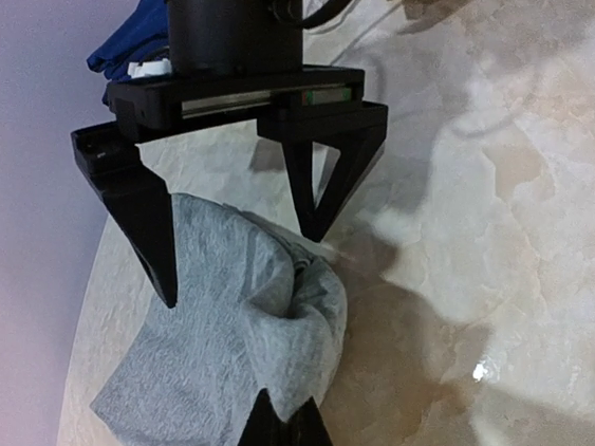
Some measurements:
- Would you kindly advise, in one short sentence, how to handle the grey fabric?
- Grasp it gently by a fold or an edge, and lift it slowly so it doesn't snag.
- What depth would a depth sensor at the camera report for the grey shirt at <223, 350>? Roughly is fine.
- Approximately 8 inches.
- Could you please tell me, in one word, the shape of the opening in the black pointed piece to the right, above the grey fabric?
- Triangle
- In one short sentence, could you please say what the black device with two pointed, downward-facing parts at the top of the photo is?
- It is a robotic gripper.
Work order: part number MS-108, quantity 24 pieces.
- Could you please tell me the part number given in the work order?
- Part number MS-108
